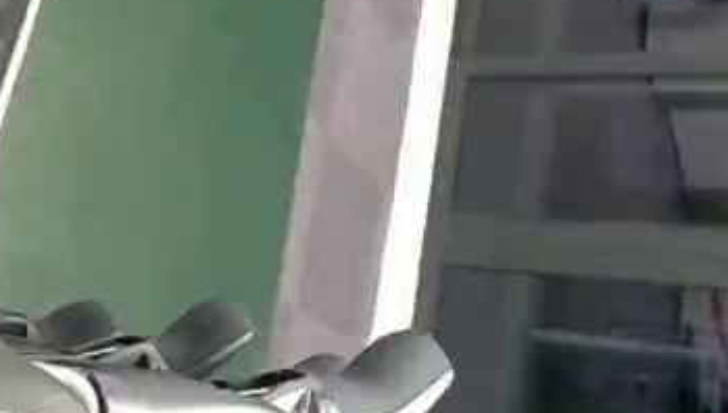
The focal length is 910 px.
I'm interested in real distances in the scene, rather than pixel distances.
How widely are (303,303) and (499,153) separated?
0.998 m

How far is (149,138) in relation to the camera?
0.534 metres

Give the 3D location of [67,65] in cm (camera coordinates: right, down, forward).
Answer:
(-15.8, -7.5, 46.0)

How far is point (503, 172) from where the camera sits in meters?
2.954

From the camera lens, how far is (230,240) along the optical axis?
63.5 cm

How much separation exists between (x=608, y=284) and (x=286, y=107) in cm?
222.9

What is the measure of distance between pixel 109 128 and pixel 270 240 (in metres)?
0.212

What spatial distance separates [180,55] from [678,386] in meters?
2.407

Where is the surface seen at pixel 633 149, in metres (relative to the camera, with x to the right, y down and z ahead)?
(0.787, -0.178, 2.867)

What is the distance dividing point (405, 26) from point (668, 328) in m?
1.140

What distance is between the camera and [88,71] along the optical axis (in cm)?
47.6

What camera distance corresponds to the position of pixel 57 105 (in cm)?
45.6

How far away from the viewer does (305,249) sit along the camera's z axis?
2.250 m

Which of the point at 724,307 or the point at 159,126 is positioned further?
the point at 724,307

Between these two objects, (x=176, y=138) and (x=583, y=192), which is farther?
(x=583, y=192)

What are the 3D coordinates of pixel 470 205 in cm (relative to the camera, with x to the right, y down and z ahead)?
(32.0, -0.8, 296.0)

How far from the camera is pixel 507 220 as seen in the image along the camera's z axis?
2864mm

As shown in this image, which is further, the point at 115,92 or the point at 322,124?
the point at 322,124

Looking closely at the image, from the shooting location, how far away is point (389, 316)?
8.788ft

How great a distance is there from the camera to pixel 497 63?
2.946 meters

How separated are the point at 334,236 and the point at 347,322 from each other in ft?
0.831
